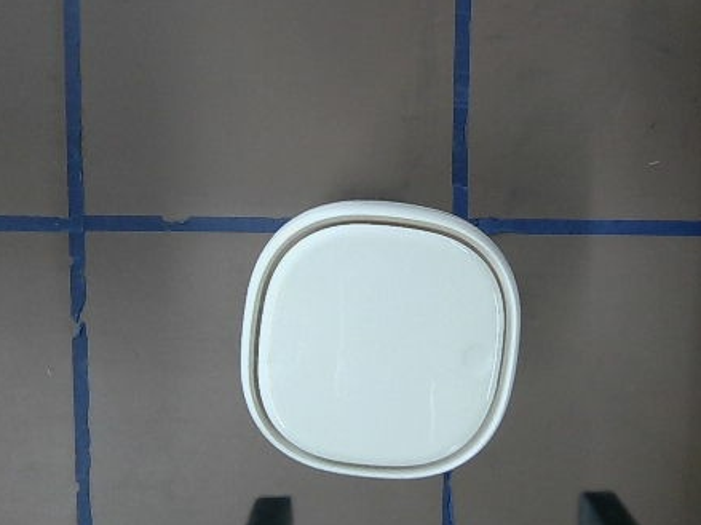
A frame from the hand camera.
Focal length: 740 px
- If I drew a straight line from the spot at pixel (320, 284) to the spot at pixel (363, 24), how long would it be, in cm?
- approx. 18.9cm
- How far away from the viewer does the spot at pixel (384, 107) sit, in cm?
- approx. 46.1cm
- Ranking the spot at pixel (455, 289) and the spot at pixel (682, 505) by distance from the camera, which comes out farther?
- the spot at pixel (682, 505)
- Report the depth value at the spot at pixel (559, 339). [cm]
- approx. 48.1cm
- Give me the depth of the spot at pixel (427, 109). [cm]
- approx. 46.1cm
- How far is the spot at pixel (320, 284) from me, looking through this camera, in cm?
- approx. 35.2cm
